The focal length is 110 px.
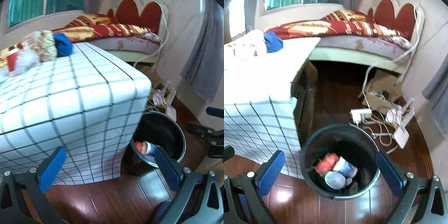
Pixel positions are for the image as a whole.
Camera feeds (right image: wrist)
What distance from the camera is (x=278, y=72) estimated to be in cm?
18.1

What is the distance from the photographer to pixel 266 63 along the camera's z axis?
0.227 m

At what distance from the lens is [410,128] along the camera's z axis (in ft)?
2.259

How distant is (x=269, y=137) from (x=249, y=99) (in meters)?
0.138

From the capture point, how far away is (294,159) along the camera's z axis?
0.359 m

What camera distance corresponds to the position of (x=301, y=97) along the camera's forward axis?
2.212 ft

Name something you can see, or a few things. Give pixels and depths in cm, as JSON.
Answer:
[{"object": "pale cup", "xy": [334, 180], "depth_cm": 37.0}, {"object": "black round trash bin", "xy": [371, 144], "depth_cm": 33.1}, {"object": "white box", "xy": [401, 136], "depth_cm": 59.7}, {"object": "power strip", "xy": [360, 113], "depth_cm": 67.0}, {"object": "red-orange can", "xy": [327, 163], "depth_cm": 39.1}, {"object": "bed", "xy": [355, 38], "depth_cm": 57.1}]

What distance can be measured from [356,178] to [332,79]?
840mm

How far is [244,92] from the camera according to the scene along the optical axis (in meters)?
0.148

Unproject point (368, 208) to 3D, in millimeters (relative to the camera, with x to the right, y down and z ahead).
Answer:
(166, 449, 349)

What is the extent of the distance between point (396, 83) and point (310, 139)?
2.860 feet

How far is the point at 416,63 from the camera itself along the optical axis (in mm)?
626

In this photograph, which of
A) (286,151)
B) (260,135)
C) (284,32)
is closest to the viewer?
(260,135)

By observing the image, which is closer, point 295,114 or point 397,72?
point 295,114

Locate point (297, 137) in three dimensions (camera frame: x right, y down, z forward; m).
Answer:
(-0.094, 0.062, 0.249)

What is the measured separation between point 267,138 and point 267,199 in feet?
1.212

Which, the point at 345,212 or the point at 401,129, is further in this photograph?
the point at 401,129

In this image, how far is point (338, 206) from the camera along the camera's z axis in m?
0.355
